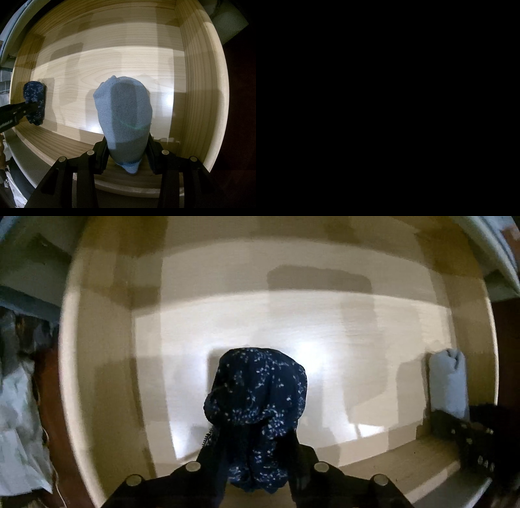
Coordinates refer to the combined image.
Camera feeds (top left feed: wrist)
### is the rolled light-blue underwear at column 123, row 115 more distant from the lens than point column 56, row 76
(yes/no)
no

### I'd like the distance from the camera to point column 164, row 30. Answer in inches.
5.0 inches

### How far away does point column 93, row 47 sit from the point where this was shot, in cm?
15.1 centimeters

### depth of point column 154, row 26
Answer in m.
0.129 meters

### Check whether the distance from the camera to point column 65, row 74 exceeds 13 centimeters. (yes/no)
yes

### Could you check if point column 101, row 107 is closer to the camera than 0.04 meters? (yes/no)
no

